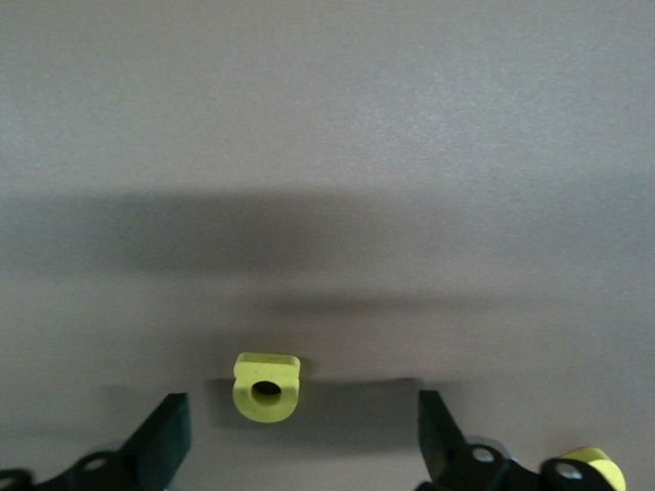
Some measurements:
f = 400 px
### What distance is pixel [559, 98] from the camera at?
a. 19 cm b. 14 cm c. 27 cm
b.

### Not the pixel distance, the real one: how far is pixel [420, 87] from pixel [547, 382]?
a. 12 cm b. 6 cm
a.

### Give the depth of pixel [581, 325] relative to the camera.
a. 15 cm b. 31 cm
a.

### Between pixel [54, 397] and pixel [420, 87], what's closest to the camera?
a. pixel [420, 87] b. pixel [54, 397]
a.

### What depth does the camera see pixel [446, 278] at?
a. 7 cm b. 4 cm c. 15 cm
c.

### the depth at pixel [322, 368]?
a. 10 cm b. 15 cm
b.

